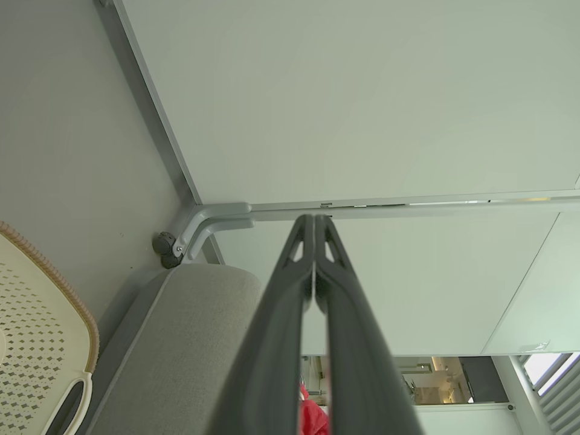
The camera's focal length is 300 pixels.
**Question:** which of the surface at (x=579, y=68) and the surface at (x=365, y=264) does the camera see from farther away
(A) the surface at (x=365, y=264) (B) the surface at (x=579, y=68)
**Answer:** A

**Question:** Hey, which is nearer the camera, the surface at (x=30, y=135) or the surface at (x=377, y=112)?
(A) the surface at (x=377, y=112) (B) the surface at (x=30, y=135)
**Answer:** B

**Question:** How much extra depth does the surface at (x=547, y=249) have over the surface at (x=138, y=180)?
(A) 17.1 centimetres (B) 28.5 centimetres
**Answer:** A

